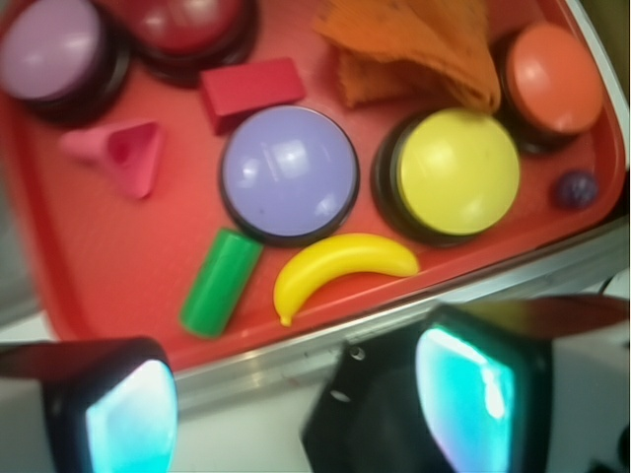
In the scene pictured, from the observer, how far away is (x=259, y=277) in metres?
0.204

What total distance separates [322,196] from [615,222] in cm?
21.1

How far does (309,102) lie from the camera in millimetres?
207

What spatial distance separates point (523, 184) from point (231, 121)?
199 millimetres

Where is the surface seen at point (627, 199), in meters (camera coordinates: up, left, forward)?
(0.031, -0.245, 0.216)

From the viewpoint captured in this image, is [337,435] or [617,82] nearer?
[337,435]

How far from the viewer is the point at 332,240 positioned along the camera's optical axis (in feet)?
0.621

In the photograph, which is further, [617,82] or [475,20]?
[617,82]

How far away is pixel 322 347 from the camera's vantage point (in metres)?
0.195

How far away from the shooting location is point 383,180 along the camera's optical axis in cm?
19.1

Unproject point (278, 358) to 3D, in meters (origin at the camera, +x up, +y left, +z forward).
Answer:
(-0.070, 0.013, 0.195)

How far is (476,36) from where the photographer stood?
0.181 meters

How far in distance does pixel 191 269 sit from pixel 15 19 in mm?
222

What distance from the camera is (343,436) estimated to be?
18.4 centimetres

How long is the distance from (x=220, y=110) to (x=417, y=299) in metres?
0.162

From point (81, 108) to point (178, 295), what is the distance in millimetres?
132

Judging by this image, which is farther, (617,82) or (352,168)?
(617,82)

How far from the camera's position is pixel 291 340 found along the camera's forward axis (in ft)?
0.641

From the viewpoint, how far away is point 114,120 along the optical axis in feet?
0.670

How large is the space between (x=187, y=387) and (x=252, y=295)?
0.068 metres

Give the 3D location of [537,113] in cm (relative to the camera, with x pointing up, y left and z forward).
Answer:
(7.5, -14.0, 18.0)
